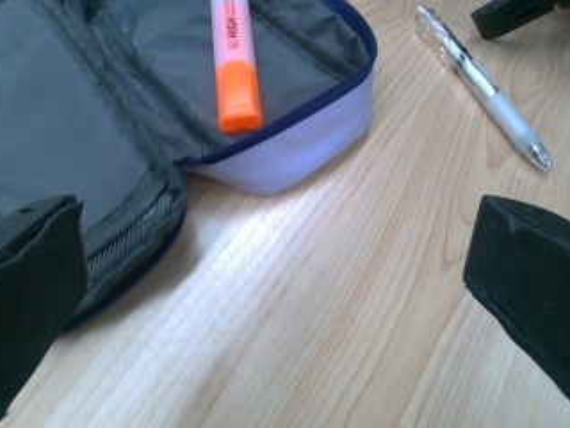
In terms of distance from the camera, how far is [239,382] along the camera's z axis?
0.161 metres

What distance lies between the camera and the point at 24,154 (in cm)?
18.3

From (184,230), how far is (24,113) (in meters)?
0.106

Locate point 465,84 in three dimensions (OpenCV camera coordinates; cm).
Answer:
(11.4, -8.2, 25.6)

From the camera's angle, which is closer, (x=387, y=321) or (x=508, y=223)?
(x=508, y=223)

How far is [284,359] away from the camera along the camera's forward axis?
0.548 feet

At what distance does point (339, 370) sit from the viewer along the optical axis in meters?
0.166

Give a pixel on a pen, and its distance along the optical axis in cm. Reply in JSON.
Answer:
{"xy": [488, 88], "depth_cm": 24.0}

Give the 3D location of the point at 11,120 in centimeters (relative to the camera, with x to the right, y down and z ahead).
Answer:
(-14.4, -4.9, 19.1)

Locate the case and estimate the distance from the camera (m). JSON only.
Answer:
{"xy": [52, 115], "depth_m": 0.188}

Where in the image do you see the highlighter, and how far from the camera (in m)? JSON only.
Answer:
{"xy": [234, 61], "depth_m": 0.223}

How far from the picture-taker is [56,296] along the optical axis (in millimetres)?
69

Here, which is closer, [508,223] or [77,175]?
[508,223]

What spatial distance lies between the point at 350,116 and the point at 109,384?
0.169 metres

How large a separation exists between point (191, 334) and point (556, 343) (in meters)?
0.136

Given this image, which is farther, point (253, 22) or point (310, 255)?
point (253, 22)

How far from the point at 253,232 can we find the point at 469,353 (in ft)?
0.361

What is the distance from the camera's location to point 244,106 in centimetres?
20.9

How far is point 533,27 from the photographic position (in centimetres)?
28.8

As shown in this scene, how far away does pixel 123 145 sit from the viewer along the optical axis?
0.175m
